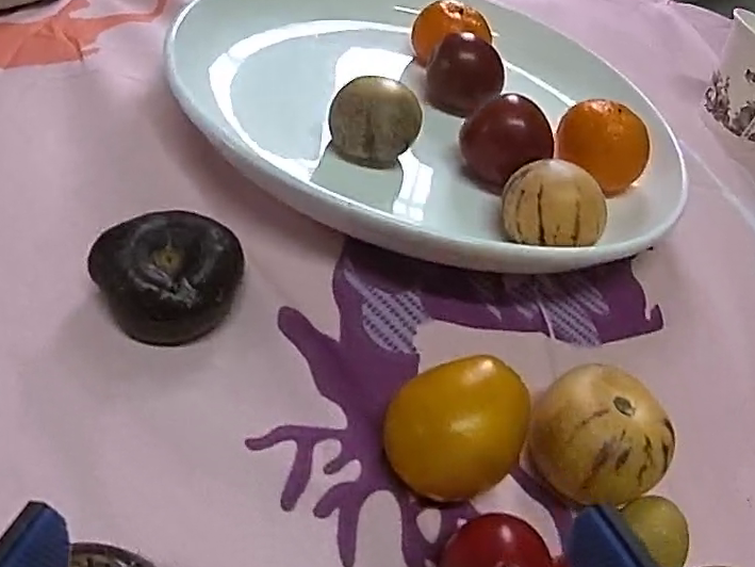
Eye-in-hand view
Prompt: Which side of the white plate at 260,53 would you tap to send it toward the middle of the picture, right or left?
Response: Left.

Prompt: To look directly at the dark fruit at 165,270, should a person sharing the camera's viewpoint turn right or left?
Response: Left.

